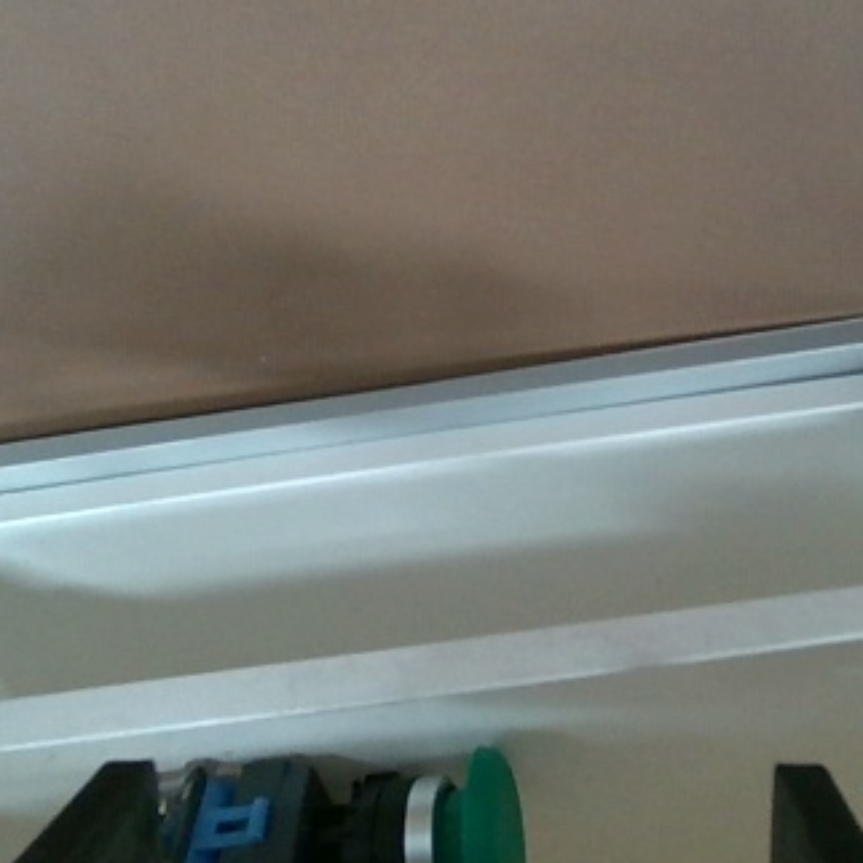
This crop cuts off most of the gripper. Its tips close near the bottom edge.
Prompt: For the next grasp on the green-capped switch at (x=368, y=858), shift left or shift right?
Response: Left for the green-capped switch at (x=368, y=858).

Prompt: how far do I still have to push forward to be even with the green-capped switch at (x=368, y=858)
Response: Still 2.6 cm.

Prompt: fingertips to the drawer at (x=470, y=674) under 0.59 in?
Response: nope

